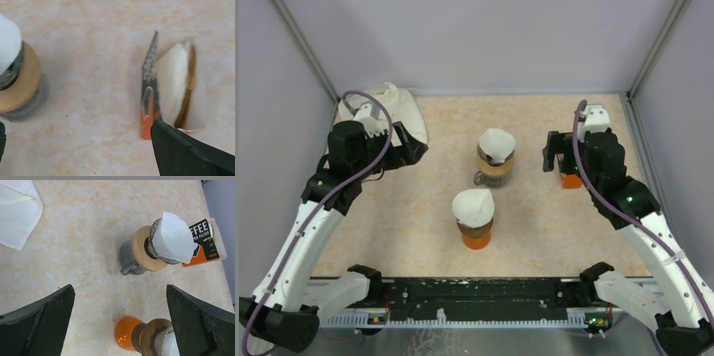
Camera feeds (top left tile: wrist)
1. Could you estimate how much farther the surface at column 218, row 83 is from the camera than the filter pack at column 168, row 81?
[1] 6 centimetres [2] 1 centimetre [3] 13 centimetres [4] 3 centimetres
3
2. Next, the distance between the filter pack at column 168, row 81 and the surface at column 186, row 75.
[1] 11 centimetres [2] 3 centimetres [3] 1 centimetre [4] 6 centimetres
2
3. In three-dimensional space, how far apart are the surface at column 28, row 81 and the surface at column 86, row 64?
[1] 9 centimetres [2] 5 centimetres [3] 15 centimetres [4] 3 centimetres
3
